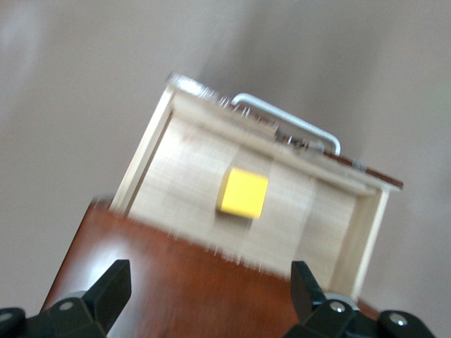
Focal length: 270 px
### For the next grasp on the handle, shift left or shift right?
Right

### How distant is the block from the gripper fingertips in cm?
18.5 centimetres

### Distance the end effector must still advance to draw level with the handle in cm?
36.0 centimetres

